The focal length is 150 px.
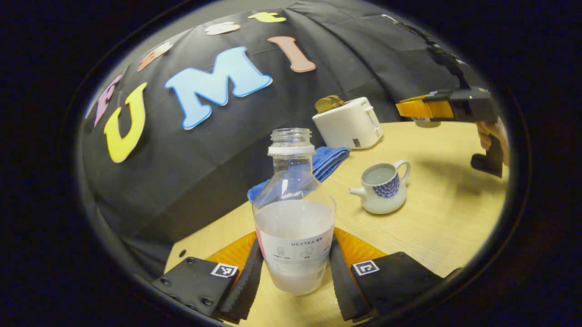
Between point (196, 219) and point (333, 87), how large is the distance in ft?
2.802

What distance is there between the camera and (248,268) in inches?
2.66

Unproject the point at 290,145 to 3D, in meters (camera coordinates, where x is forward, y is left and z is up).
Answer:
(0.092, 0.001, 0.015)

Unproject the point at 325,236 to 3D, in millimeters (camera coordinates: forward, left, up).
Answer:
(88, -24, -56)

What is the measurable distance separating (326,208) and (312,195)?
0.014 meters

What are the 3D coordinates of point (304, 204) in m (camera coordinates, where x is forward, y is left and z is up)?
(0.088, -0.009, -0.027)

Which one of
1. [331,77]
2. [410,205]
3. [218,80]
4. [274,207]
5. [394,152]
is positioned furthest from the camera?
[331,77]

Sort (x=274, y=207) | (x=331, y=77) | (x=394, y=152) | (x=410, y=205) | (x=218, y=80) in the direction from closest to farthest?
(x=274, y=207) < (x=410, y=205) < (x=394, y=152) < (x=218, y=80) < (x=331, y=77)

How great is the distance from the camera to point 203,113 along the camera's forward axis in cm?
39.4

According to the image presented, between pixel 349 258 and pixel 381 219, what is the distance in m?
0.147

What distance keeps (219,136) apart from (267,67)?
0.350m

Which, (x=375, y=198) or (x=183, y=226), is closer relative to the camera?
(x=375, y=198)

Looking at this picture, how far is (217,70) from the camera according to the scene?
377mm

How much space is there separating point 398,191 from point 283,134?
18.7 centimetres

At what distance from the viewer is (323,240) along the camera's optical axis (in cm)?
8.7

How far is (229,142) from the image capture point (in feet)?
1.449

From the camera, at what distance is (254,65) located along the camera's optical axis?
413 mm

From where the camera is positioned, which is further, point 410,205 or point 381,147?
point 381,147

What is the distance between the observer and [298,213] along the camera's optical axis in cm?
8.5

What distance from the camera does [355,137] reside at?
1.305ft

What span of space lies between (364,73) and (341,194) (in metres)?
0.781

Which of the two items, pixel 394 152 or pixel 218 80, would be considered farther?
pixel 218 80

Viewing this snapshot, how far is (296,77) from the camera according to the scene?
0.472 meters
